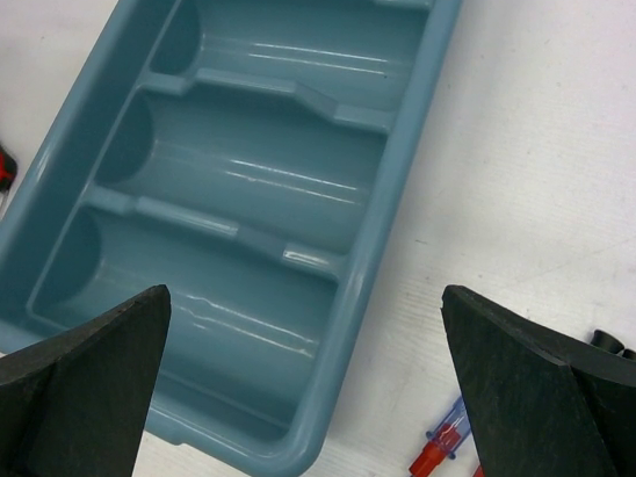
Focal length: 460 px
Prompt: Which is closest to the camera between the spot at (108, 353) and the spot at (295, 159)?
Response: spot at (108, 353)

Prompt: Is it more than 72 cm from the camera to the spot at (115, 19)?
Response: Nope.

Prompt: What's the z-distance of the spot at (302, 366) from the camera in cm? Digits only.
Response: 34.3

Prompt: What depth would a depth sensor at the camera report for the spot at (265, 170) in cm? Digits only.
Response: 40.5

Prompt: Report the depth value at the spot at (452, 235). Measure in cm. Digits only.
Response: 36.2

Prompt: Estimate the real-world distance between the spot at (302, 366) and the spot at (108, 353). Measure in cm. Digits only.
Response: 25.1

